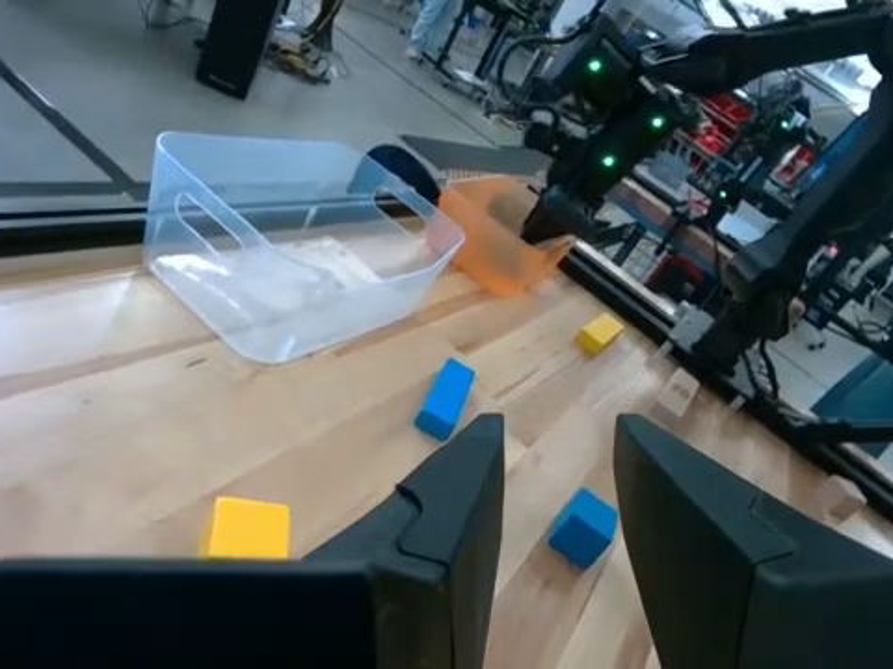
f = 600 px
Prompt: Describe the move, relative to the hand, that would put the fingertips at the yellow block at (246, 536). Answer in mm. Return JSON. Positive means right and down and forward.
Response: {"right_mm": -118, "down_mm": 102, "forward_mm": 103}

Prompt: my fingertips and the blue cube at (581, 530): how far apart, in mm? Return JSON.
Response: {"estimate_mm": 277}

